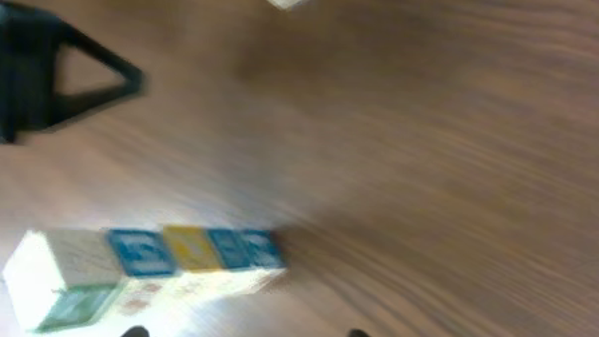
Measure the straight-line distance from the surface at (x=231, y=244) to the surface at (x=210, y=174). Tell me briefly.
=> Somewhere around 8.3 centimeters.
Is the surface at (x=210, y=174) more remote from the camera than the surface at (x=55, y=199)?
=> Nope.
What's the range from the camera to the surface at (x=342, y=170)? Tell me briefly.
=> Roughly 26.4 centimeters from the viewpoint.
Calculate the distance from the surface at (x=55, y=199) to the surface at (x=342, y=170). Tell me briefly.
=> Straight line: 30.2 centimeters.
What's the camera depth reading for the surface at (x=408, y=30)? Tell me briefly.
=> Roughly 25.9 centimeters.
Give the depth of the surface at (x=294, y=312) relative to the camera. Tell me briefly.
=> I'd say 26.6 centimeters.
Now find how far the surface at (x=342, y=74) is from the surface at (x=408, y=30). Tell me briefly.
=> It's about 4.3 centimeters.
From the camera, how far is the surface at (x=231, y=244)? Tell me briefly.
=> Around 24.3 centimeters.
